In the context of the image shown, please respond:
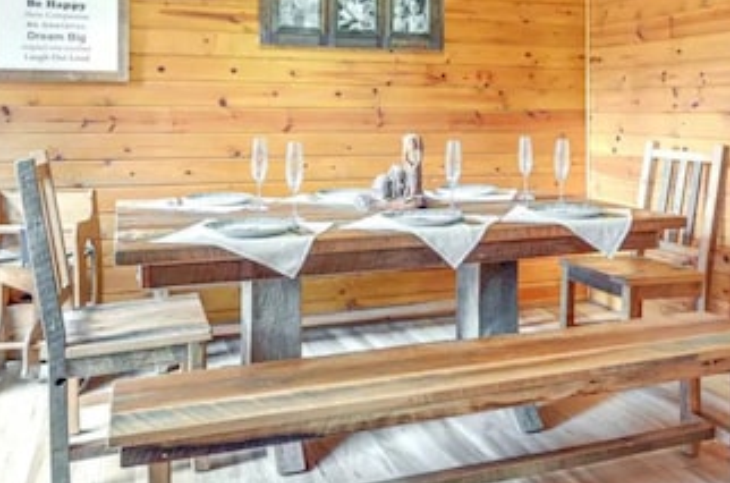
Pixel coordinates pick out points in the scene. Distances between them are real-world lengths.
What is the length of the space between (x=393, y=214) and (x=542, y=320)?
175cm

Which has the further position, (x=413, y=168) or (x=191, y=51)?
(x=191, y=51)

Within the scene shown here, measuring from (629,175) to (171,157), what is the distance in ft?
7.44

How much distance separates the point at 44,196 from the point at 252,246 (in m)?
0.71

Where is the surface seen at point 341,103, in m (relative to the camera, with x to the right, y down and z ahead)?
(-0.12, -0.69, 3.88)

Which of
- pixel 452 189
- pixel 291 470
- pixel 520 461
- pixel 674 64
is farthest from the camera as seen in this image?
pixel 674 64

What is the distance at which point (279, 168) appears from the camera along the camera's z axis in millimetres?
3827

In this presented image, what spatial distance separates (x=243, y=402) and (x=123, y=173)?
2061mm

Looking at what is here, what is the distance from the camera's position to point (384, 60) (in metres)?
3.92

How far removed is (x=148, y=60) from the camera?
3588mm

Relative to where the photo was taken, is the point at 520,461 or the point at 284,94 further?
the point at 284,94

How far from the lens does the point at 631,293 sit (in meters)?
2.80

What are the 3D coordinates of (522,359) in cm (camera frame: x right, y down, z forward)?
(42, 31, 211)

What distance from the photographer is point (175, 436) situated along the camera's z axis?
1.73 meters

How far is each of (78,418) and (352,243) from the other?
1200 millimetres

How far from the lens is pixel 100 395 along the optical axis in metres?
3.13

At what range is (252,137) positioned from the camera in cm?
376

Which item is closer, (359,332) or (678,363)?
(678,363)

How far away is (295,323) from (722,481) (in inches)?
52.6

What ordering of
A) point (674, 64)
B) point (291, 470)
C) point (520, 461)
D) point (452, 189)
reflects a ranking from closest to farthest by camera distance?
point (520, 461)
point (291, 470)
point (452, 189)
point (674, 64)

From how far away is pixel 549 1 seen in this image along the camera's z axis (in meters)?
4.13

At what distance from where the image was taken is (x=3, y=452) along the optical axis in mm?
2689

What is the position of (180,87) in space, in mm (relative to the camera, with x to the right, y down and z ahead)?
(-843, -716, 3644)
